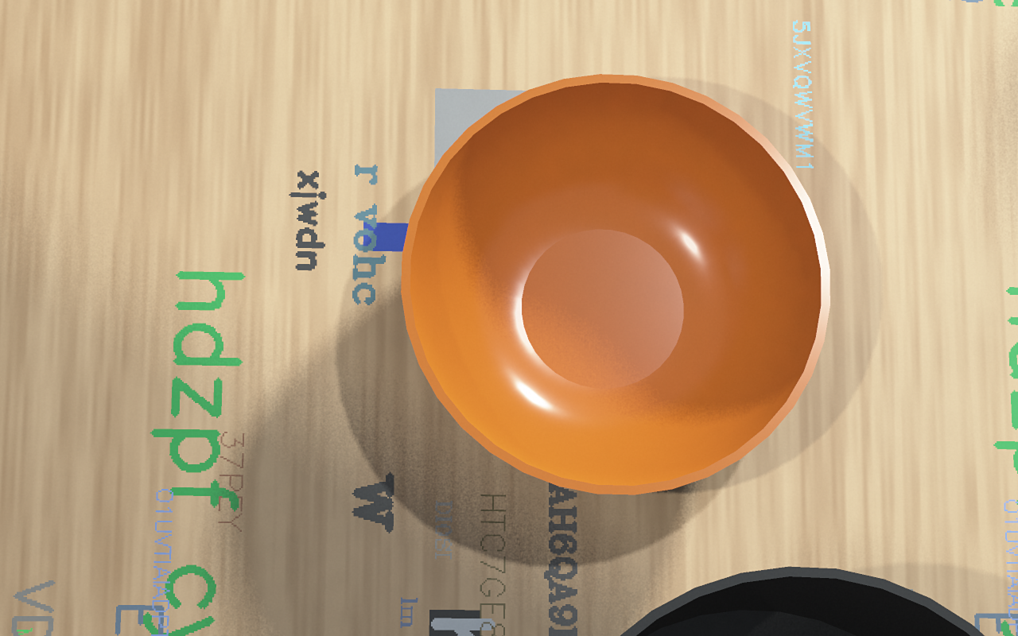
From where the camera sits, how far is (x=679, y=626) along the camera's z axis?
77.5cm

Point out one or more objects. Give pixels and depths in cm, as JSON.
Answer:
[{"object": "bowl", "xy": [615, 284], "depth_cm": 79.9}]

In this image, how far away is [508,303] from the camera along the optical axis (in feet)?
2.605

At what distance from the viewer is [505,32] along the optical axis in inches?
32.26

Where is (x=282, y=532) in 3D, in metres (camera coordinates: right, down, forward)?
(-0.077, 0.073, 0.777)

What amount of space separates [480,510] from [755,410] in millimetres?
101

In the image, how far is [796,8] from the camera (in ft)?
2.719

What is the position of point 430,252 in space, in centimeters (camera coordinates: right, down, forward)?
(-2.6, -2.2, 76.8)

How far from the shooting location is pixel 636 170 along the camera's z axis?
2.618 ft

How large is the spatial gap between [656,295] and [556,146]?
0.207 ft

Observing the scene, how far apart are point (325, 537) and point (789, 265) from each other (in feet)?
0.601

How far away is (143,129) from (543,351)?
161 millimetres

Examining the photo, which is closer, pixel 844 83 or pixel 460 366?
pixel 460 366

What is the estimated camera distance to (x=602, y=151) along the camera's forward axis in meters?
0.794

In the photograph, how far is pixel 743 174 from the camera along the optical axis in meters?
0.782

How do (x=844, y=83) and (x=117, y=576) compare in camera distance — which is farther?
(x=844, y=83)

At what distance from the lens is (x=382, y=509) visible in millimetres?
781
